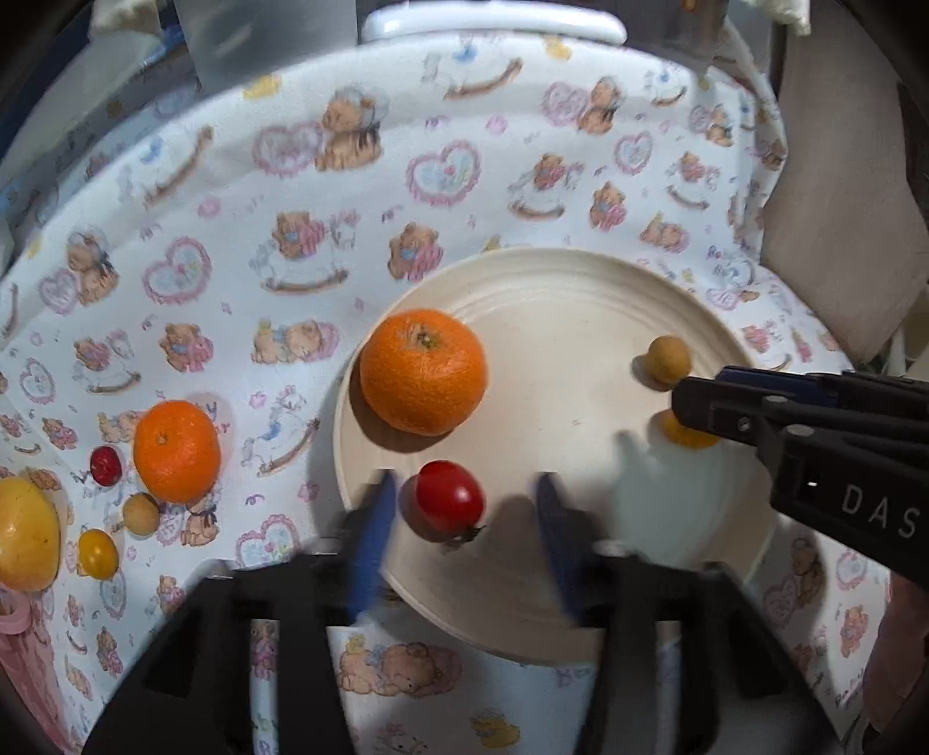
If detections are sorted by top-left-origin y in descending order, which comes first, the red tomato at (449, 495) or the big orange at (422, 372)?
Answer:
the red tomato
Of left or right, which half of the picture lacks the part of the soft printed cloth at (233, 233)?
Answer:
right
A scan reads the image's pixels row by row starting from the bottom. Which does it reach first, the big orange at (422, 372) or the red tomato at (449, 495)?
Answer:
the red tomato
